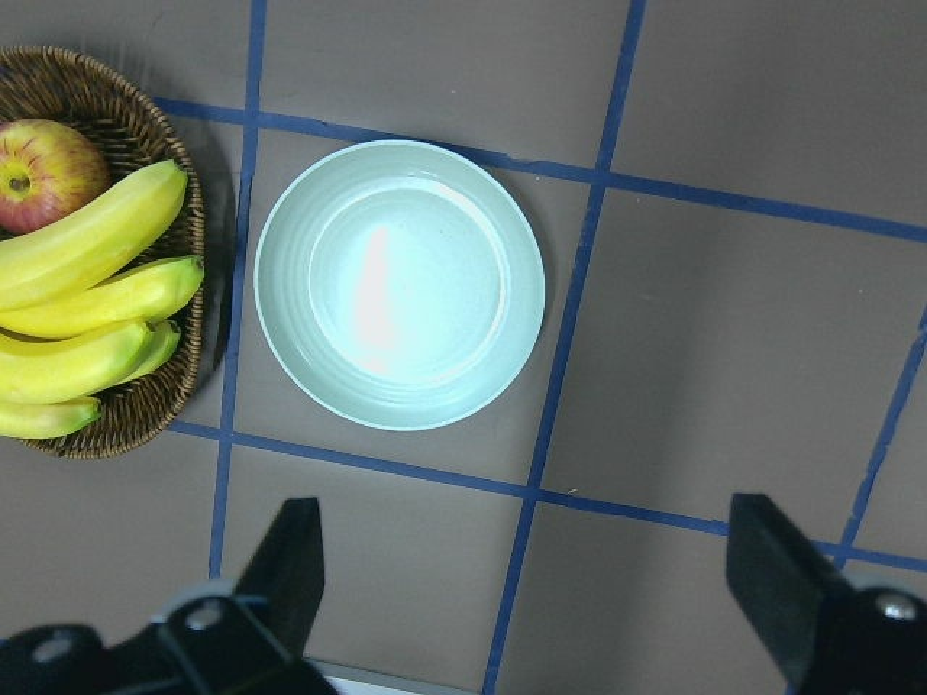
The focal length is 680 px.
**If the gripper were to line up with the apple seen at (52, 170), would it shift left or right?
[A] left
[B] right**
[A] left

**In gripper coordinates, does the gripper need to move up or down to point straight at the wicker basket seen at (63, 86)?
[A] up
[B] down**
[A] up

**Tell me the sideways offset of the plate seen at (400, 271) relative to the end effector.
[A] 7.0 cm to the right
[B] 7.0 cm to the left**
[B] 7.0 cm to the left

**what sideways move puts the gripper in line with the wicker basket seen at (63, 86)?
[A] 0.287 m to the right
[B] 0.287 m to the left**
[B] 0.287 m to the left

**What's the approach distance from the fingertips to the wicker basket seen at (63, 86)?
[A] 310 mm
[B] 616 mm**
[A] 310 mm

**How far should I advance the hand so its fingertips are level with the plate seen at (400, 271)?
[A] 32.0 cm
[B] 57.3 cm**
[A] 32.0 cm

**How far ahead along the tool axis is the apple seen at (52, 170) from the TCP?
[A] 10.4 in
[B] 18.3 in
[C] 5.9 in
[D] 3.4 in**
[A] 10.4 in

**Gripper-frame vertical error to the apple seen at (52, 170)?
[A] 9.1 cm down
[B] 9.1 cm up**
[B] 9.1 cm up

